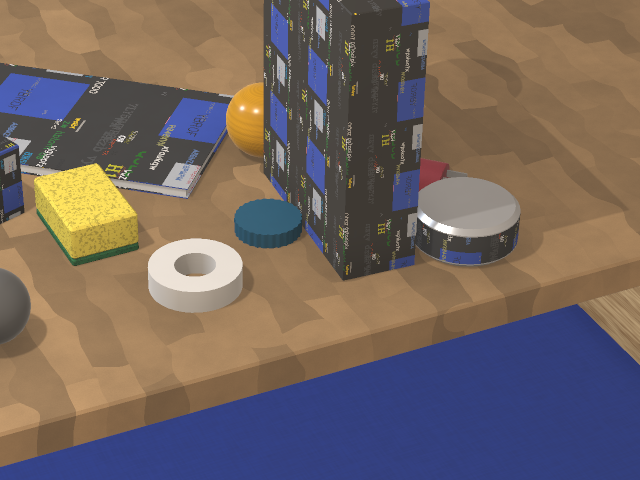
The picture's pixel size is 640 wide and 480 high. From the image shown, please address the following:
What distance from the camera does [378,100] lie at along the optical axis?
125.7cm

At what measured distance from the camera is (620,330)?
2469mm

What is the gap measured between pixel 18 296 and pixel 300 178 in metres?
0.261

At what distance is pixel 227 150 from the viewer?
1.496 metres

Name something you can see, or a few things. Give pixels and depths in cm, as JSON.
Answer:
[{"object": "can", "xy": [467, 221], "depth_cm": 134.5}, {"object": "cap", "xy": [268, 223], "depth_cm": 137.8}]

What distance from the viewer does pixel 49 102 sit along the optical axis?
1.541 m

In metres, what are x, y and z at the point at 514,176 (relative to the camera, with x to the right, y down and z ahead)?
(0.165, -0.054, 1.469)

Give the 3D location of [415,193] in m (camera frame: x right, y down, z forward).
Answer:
(0.073, -0.035, 1.317)

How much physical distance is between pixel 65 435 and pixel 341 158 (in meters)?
0.286

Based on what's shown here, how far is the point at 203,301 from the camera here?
129.3 centimetres

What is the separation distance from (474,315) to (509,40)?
0.443 metres

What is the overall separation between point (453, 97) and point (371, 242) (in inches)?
11.84

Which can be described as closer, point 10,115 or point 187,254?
point 187,254

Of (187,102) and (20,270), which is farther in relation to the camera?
(187,102)

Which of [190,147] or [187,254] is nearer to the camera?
[187,254]

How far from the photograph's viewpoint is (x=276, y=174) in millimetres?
1433

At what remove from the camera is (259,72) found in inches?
63.61

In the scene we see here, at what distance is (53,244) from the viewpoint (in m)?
1.370
